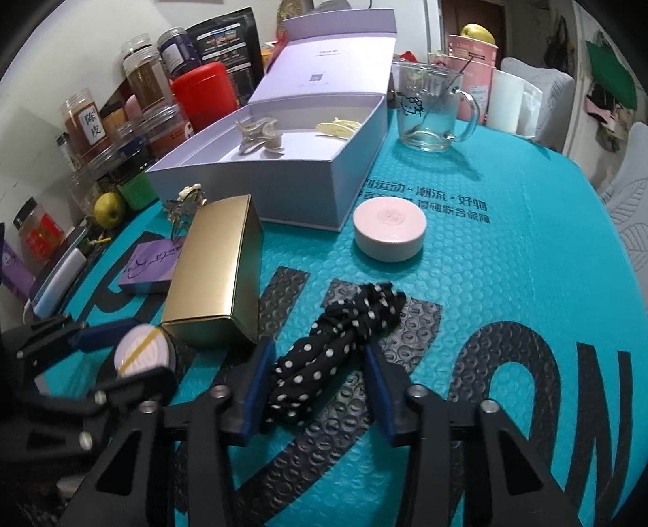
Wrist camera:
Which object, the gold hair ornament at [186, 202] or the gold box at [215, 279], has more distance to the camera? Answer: the gold hair ornament
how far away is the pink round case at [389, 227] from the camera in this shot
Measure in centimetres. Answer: 15.0 centimetres
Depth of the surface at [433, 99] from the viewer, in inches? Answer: 7.8 inches
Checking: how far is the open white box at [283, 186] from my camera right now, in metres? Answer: 0.169 metres
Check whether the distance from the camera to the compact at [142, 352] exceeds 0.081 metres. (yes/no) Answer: yes
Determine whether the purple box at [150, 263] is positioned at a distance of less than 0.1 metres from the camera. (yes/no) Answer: no
